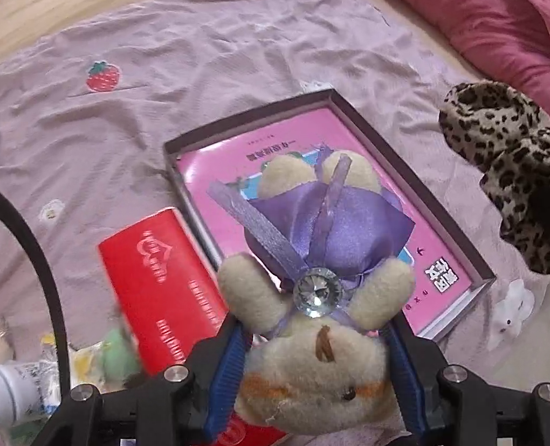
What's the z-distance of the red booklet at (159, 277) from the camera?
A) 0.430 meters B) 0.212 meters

B)

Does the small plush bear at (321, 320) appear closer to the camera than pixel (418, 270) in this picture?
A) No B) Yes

B)

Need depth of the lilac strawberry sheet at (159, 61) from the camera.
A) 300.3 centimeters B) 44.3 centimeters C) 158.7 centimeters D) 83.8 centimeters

B)

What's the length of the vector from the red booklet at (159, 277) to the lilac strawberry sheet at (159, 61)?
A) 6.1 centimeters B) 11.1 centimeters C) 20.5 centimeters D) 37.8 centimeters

D)

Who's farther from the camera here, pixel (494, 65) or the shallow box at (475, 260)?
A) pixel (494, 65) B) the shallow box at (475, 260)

A)

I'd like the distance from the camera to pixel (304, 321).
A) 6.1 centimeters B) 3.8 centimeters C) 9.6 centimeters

C)

